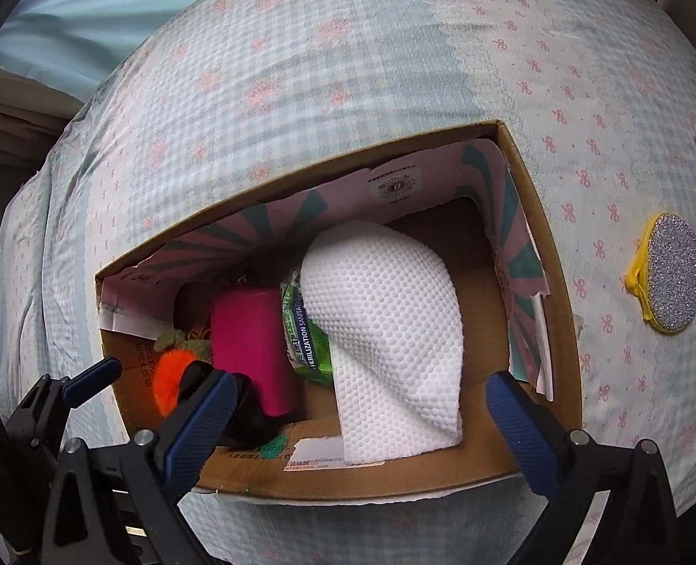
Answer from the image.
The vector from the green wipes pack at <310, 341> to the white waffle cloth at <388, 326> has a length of 2.4 in.
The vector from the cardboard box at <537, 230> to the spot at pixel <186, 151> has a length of 13.8 in.
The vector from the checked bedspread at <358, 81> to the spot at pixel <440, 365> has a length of 9.9 in.
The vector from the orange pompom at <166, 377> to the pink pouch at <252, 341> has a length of 3.5 in.
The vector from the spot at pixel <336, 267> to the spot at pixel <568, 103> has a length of 10.3 in.
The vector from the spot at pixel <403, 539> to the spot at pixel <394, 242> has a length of 10.8 in.
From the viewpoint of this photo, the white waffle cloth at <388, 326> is 5.6 in away.
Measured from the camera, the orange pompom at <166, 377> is 8.0 in away.
